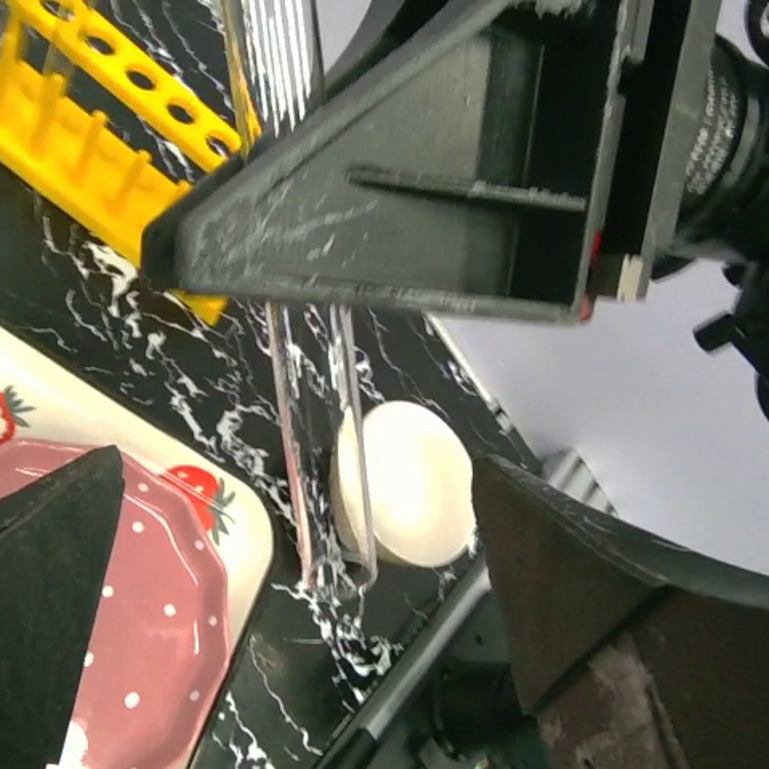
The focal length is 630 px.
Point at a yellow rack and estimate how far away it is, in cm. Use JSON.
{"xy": [12, 108], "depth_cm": 42.2}
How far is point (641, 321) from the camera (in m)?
0.566
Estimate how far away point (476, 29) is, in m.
0.110
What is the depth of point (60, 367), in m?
0.379
